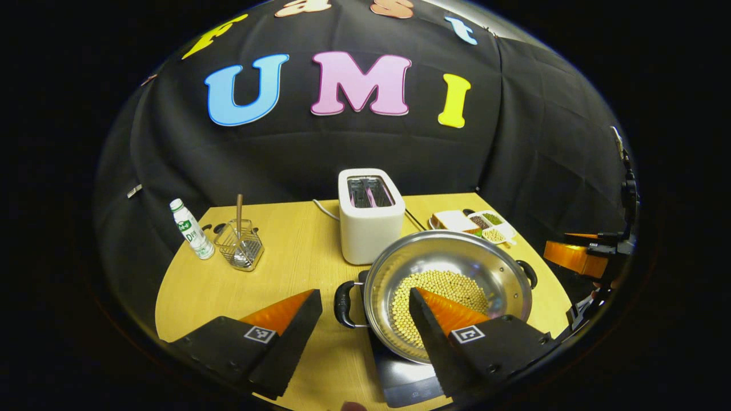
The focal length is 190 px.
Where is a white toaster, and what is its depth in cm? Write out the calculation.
Position in the image: (369, 196)
Edge pixels: (340, 217), (404, 214)
Size in pixels = √((404 − 340)² + (217 − 214)²) = 64 px
Real size ≈ 11.1 cm
Depth = focal length × real size ÷ size in pixels = 190 × 11.1 ÷ 64 = 33.0 cm
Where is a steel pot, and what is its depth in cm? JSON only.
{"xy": [455, 252], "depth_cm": 29.6}
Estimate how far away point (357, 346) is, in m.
0.221
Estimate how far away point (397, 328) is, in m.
0.203
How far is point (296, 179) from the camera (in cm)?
67.2
